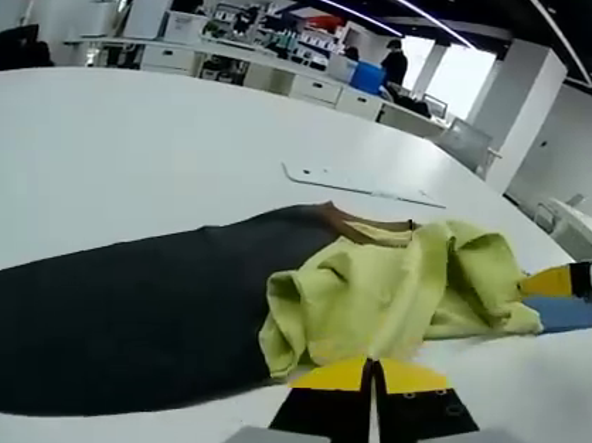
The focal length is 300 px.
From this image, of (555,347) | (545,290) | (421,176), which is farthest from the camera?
(421,176)

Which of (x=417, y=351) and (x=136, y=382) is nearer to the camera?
(x=136, y=382)

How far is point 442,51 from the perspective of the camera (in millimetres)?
4918

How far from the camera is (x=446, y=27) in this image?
4179 mm

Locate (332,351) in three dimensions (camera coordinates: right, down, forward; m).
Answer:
(0.019, 0.077, 0.165)

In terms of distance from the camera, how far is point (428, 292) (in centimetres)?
21.0

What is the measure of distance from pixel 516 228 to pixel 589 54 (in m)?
4.12

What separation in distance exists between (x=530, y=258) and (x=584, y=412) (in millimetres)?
347

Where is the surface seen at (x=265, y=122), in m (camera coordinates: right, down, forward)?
(-0.068, -0.197, 0.580)

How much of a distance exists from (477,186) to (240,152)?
2.214 ft

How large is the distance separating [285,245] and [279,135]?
0.33 meters

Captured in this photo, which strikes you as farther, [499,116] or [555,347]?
[499,116]

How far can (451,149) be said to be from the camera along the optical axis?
2529mm

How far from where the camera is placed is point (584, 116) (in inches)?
111.45

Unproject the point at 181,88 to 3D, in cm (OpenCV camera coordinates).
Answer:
(-30.3, -32.5, 65.9)

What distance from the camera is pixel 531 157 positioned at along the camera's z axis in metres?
3.75

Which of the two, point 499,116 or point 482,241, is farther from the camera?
point 499,116

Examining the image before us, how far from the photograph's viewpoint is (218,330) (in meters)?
0.17

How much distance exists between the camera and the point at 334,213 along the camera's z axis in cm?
32.0

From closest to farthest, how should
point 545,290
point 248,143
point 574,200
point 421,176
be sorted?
1. point 545,290
2. point 248,143
3. point 421,176
4. point 574,200

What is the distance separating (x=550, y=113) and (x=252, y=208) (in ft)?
18.12

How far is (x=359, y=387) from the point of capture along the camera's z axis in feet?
0.27

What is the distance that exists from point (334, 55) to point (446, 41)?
13.164 feet
